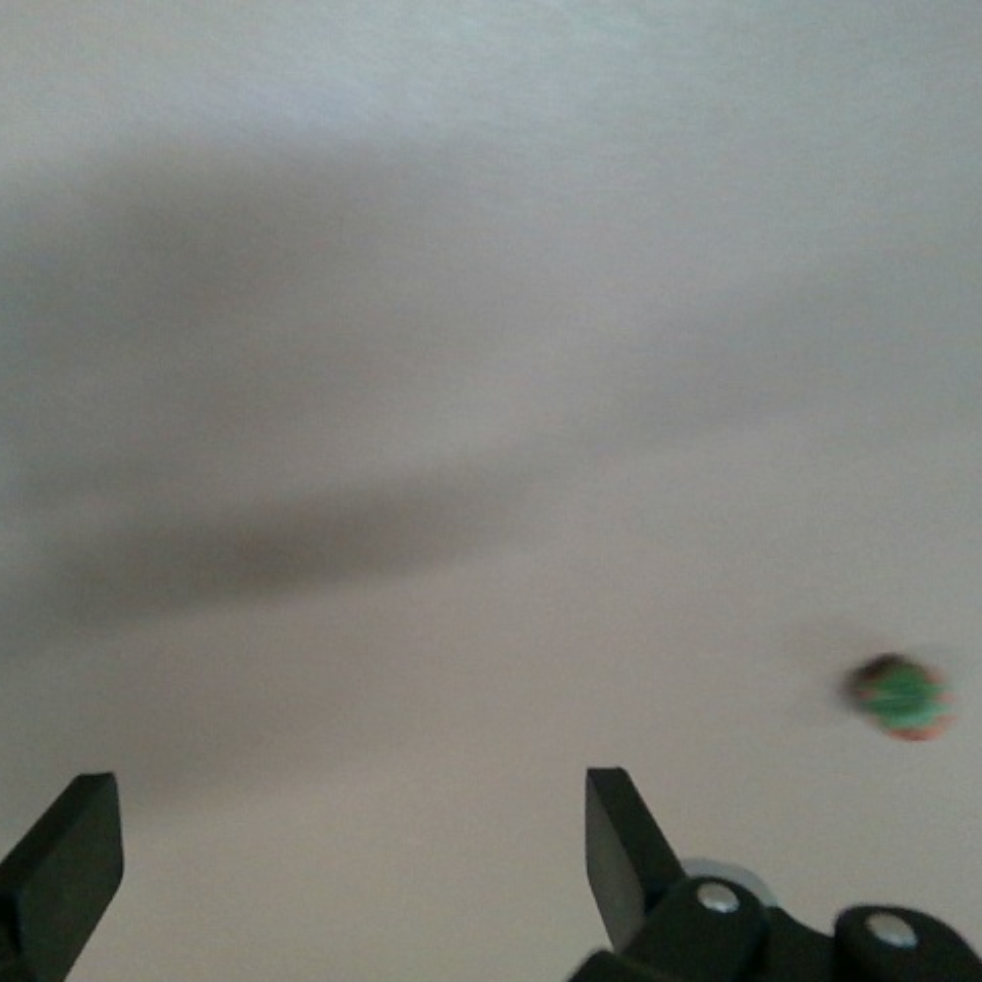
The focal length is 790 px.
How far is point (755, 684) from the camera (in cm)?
33.6
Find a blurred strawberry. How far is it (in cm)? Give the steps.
Location: (897, 698)
Endpoints: (877, 728), (922, 662)
Size in pixels = √((922 - 877)² + (728 - 662)²) = 80 px
Real size ≈ 3.4 cm
Depth = focal length · real size / size in pixels = 790 · 3.4 / 80 = 33.6 cm
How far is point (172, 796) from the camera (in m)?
0.34
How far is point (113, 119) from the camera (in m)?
0.23
